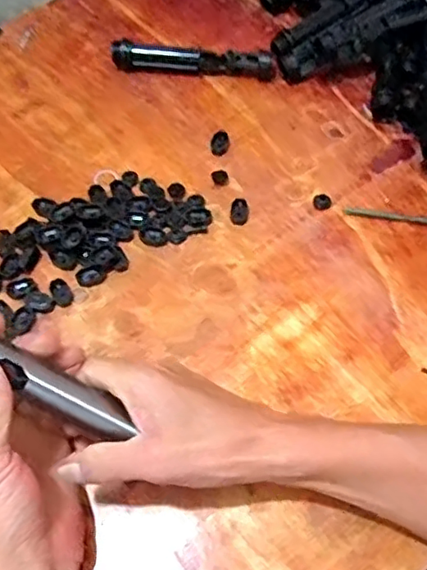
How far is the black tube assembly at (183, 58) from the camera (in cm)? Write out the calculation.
Edge pixels: (111, 54), (276, 66)
True span ≈ 15.3 cm
Apparent span = √((276 - 111)² + (66 - 54)²) = 165 px
Focal length ≈ 600 px
Depth = focal length · true span / apparent span = 600 · 15.3 / 165 = 55.6 cm
